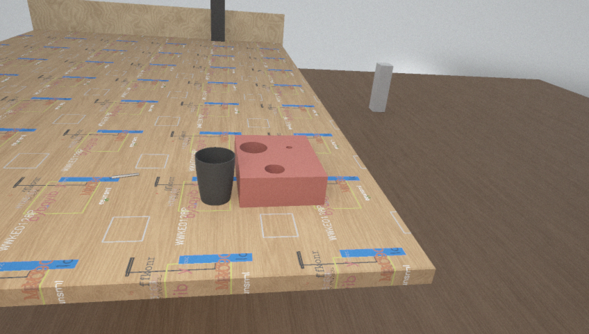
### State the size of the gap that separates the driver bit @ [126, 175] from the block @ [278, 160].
167 mm

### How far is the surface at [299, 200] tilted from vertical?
0 deg

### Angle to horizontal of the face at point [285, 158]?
0 deg

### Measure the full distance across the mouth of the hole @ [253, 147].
50 mm

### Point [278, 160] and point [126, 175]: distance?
263 mm

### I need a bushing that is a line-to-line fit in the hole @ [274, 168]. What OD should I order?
33 mm

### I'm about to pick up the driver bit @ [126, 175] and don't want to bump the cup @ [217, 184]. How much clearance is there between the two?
127 mm

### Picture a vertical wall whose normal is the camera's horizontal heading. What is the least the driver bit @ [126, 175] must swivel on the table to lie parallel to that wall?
24 deg

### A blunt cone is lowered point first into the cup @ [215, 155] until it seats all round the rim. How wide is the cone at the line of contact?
59 mm

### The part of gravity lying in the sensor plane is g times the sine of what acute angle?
63 deg

